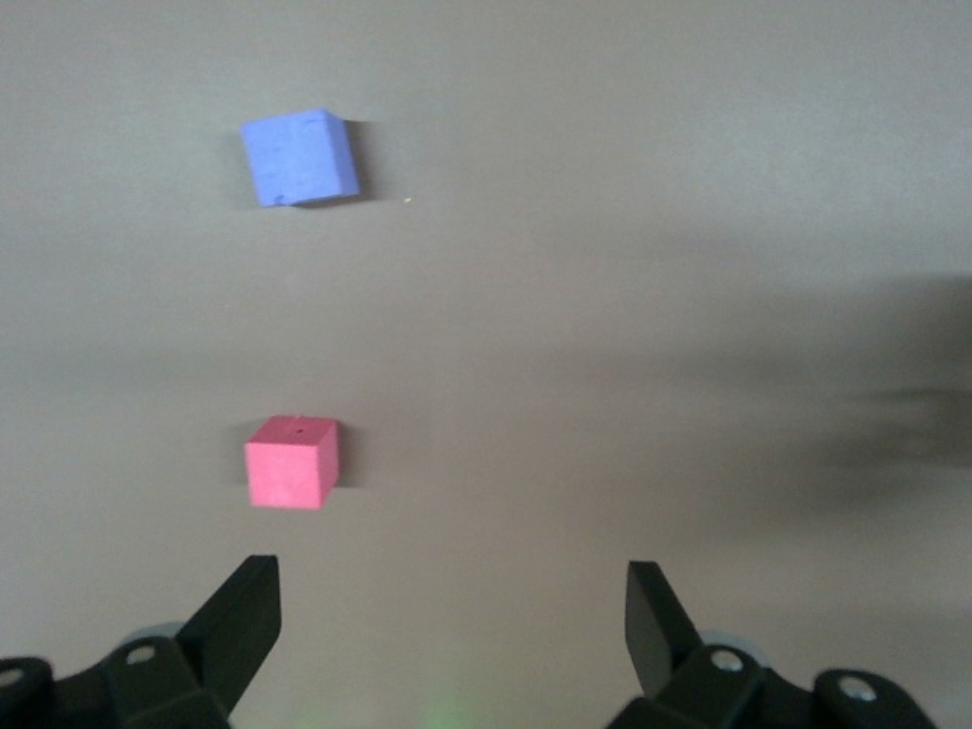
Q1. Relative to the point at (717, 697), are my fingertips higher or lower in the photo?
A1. In the photo, the fingertips appear higher than the point at (717, 697).

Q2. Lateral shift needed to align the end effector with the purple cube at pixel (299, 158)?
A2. My estimate is 12.6 cm left.

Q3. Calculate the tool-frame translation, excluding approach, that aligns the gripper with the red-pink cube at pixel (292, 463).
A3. Move the gripper 15.5 cm left and 4.3 cm down.

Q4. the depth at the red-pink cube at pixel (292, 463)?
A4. About 48.8 cm from the camera.

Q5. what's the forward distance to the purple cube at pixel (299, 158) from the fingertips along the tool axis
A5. That'd be 27.2 cm.

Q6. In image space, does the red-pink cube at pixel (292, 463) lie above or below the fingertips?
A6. The red-pink cube at pixel (292, 463) appears above the fingertips in the photo.

